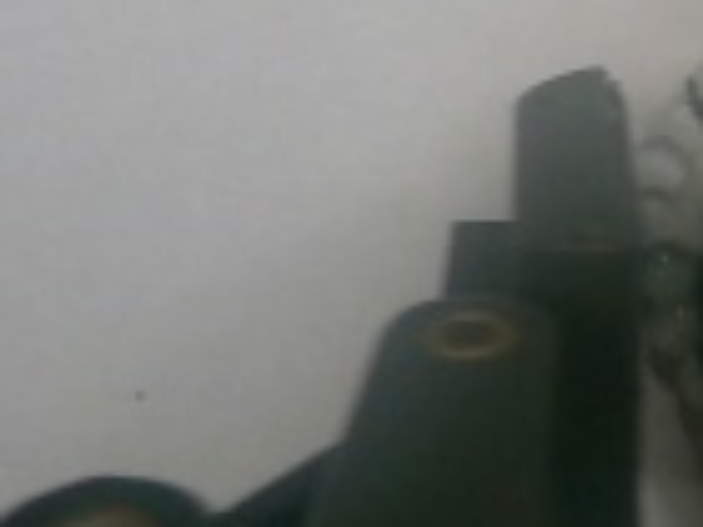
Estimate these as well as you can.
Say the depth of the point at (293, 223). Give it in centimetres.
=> The range from the camera to the point at (293, 223) is 11.4 cm.
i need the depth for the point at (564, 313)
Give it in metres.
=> Measured from the camera, the point at (564, 313) is 0.075 m away.
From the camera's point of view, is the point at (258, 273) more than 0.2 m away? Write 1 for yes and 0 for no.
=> 0
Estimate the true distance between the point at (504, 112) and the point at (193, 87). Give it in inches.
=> Measured in 3D, the distance from the point at (504, 112) to the point at (193, 87) is 1.3 in.
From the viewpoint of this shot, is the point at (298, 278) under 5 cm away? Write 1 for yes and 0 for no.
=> 0
